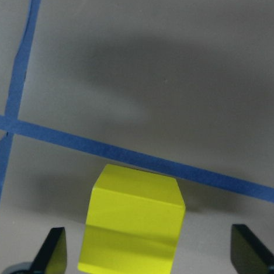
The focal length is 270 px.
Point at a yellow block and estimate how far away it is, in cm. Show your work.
Pixel: (132, 224)
Edge pixels: (87, 216), (179, 234)
Size in the image = sqrt((179 - 87)^2 + (234 - 216)^2) = 94 px
Real size: about 4.9 cm
Depth = focal length * real size / size in the image = 270 * 4.9 / 94 = 14.1 cm
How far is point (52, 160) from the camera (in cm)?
19.2
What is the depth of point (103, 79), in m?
0.183
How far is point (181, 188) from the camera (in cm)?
18.8
